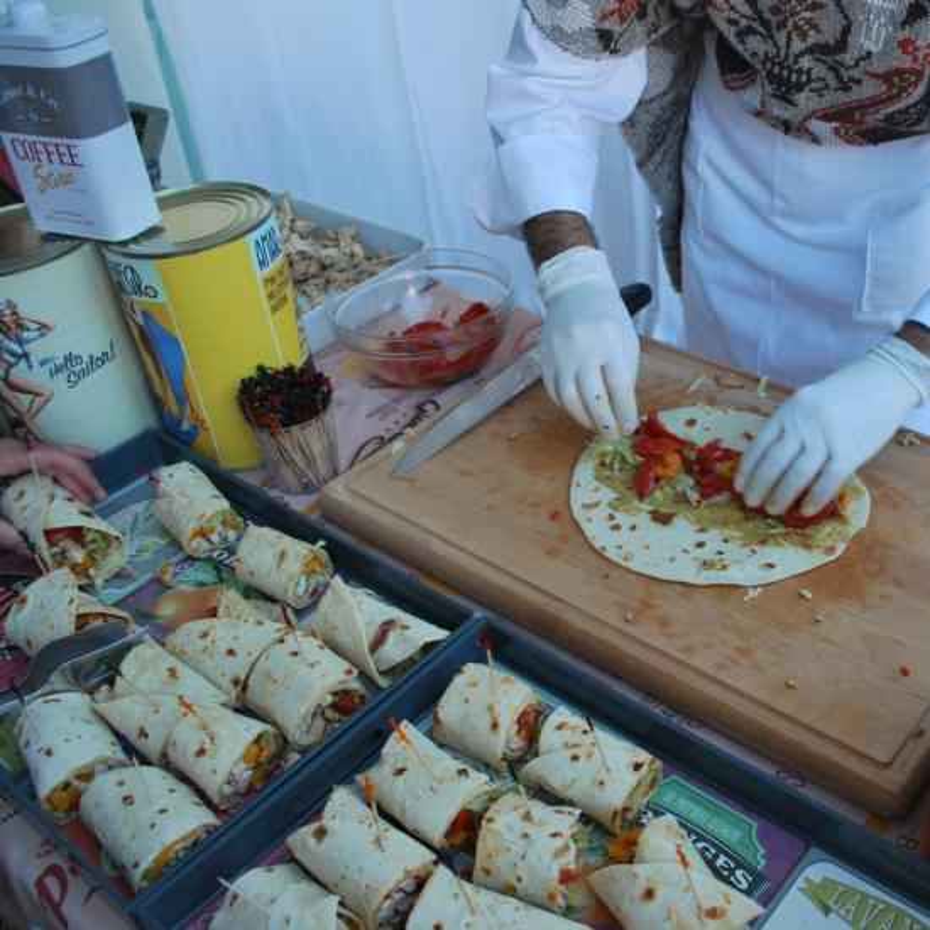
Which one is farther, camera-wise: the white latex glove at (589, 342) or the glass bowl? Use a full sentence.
Measured from the camera, the farther of the white latex glove at (589, 342) and the glass bowl is the glass bowl.
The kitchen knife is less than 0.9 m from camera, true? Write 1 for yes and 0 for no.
0
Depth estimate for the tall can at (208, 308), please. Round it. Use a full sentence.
From the look of it, the tall can at (208, 308) is 1.3 m from the camera.
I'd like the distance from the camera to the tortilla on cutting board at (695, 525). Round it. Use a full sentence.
In camera coordinates, the tortilla on cutting board at (695, 525) has a depth of 1.3 m.
